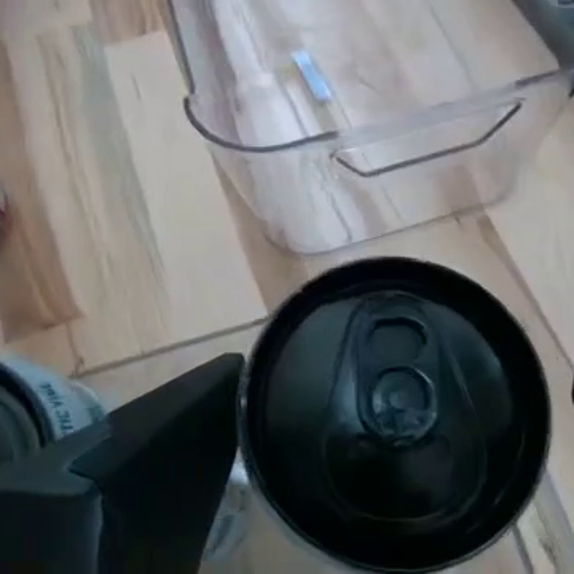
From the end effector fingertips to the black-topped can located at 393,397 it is 1.0 cm.
